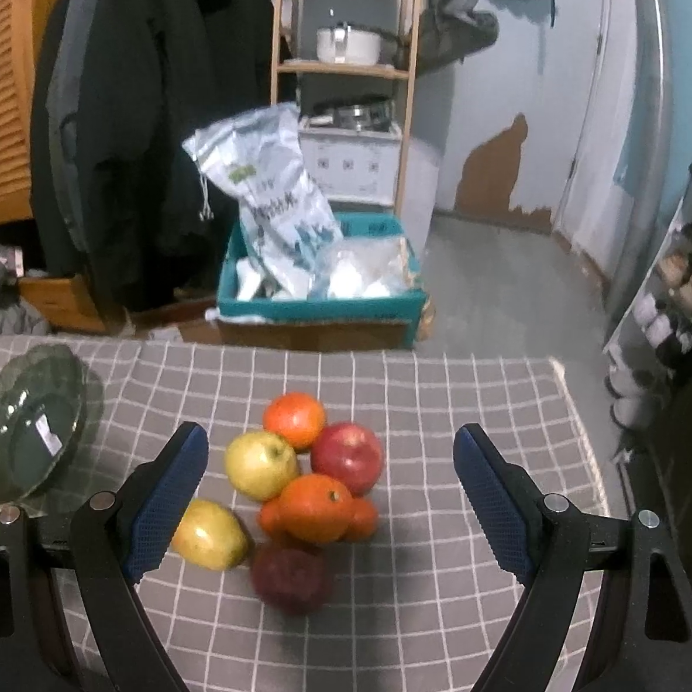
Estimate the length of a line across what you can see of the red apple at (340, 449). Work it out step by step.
True size ~ 7.0 cm
Endpoints: (318, 436), (381, 474)
Size in pixels = sqrt((381 - 318)**2 + (474 - 436)**2) = 74 px
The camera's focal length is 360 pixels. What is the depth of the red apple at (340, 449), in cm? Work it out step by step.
Distance from the camera = focal length * true size / size in pixels = 360 * 7.0 / 74 = 34.1 cm
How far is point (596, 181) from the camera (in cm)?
123.9
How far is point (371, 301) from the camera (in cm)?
58.0
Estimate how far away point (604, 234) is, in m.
1.278
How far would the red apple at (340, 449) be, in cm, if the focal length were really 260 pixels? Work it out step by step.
Distance from the camera = focal length * true size / size in pixels = 260 * 7.0 / 74 = 24.6 cm
